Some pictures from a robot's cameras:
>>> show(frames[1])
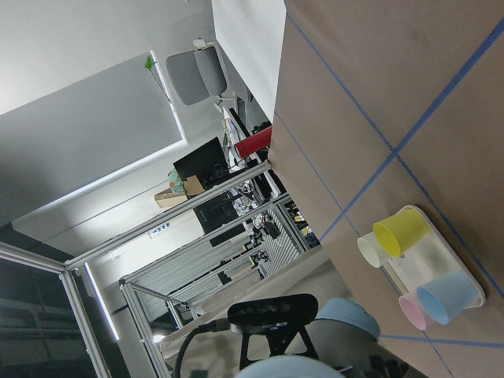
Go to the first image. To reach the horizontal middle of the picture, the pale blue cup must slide left.
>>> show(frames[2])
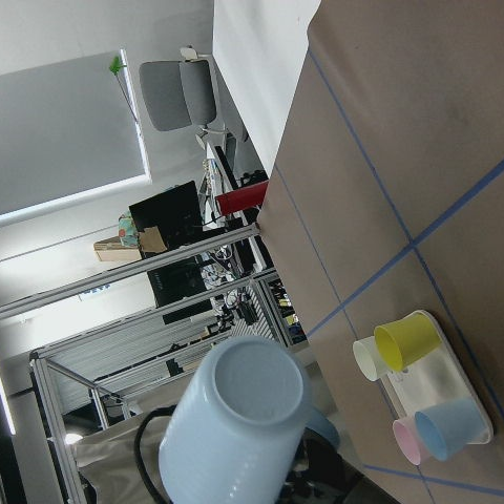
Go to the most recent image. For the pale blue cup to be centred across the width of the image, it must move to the left.
